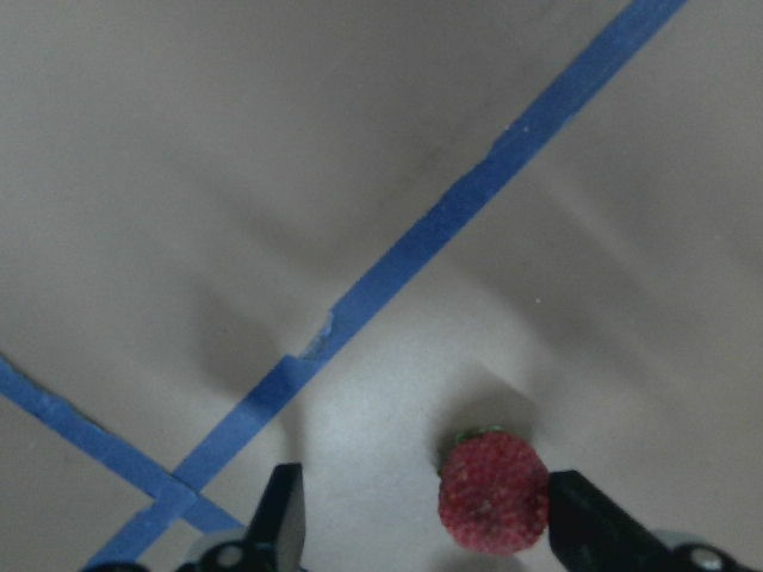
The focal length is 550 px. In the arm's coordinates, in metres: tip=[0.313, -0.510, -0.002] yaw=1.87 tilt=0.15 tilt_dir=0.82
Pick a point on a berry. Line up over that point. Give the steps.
Berry: at (494, 485)
Spot straight below the gripper: (425, 487)
Gap right in the image ≈ 0.015 m
Gap up in the image ≈ 0.012 m
Image right, in the arm's axes = (cos(yaw), sin(yaw)) = (cos(1.87), sin(1.87)) = (-0.295, 0.956)
Image up, in the arm's axes = (-sin(yaw), cos(yaw)) = (-0.956, -0.295)
Move = gap right · image right + gap up · image up = 0.015 · (-0.295, 0.956) + 0.012 · (-0.956, -0.295) = (-0.016, 0.011) m
Goal = tip + move = (0.313, -0.510) + (-0.016, 0.011) = (0.297, -0.499) m
Distance to move = √((-0.016)² + 0.011²) = 0.019 m
Lined up to begin with (within 0.02 m)? 0.019 < 0.02, so yes
